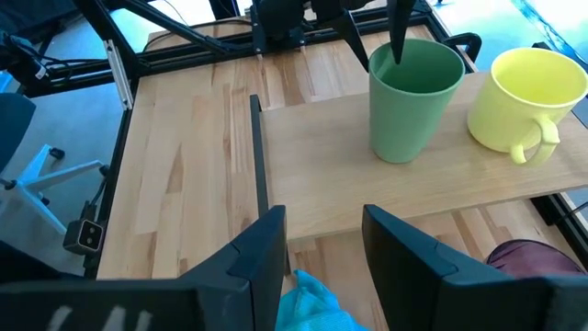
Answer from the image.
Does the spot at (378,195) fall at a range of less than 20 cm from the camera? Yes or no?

No.

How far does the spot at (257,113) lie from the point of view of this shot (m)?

0.420 m.

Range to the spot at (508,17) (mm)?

2036 mm.

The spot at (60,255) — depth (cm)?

137.2 cm.

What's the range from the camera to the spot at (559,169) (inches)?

13.4 in.

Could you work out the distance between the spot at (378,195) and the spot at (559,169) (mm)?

209 mm.

